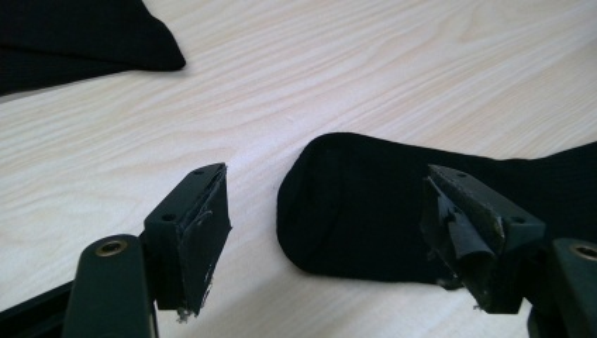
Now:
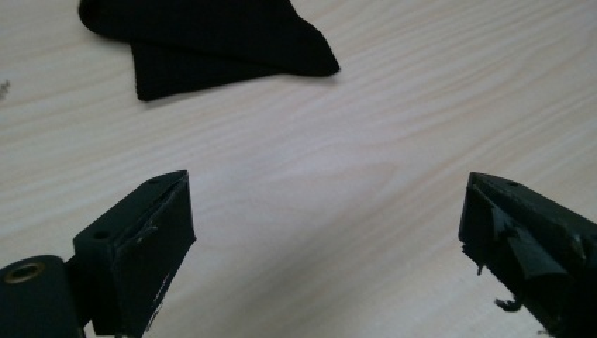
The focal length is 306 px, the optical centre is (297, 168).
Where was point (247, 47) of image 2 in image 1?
[96, 46]
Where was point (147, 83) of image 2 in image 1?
out of view
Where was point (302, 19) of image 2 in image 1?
[154, 17]
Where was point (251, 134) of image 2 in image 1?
[88, 127]
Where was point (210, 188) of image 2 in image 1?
[33, 181]
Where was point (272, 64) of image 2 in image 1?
[120, 60]
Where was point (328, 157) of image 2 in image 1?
[167, 144]
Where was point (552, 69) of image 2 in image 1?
[404, 55]
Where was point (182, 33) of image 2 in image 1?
[26, 34]
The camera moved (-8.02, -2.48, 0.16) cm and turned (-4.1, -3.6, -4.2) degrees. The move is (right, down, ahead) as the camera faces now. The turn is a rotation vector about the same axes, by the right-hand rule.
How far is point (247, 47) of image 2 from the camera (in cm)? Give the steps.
Match in image 1: (96, 46)
Lens distortion: small
Without the rotation = (96, 46) rotated by (4.1, 3.6, 4.2) degrees = (127, 11)
Parallax in x = 127 - 247 = -120 px
Pixels from centre = 127 - 297 = -170 px
Depth = (focal length * move right - pixels from centre * move ahead) / parallax = (306 * (-8.02) - (-170) * 0.16) / (-120) = (-2454.12 - (-27.2)) / (-120) = -2426.92 / (-120) = 20.2 cm
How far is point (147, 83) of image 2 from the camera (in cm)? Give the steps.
Match in image 1: out of view, so can't triangulate
Depth ~ 18.5 cm
